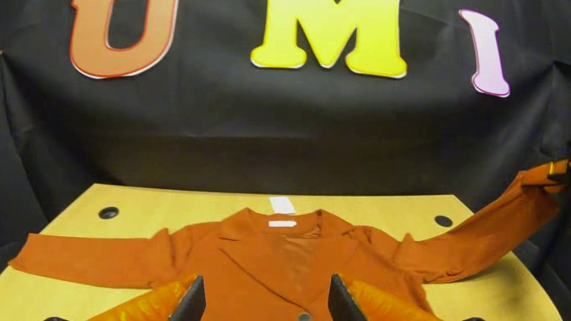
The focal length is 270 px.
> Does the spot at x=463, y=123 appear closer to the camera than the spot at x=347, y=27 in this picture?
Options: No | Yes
No
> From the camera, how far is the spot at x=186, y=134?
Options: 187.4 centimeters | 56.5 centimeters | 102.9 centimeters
56.5 centimeters
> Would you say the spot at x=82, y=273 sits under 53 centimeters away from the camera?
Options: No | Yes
Yes
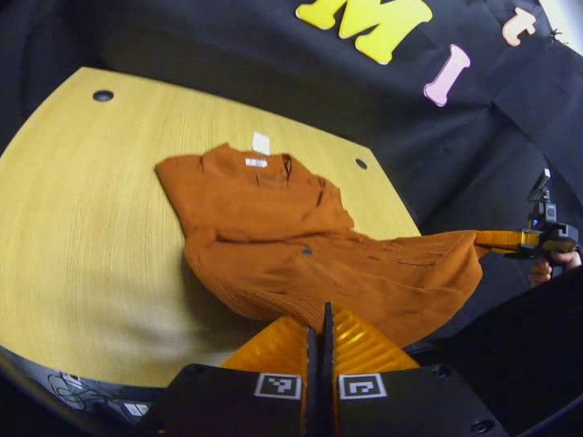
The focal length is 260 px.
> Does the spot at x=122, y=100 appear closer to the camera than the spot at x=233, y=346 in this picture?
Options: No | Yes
No
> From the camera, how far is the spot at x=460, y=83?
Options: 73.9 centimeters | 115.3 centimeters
73.9 centimeters
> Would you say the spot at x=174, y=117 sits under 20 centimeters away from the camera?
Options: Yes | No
No
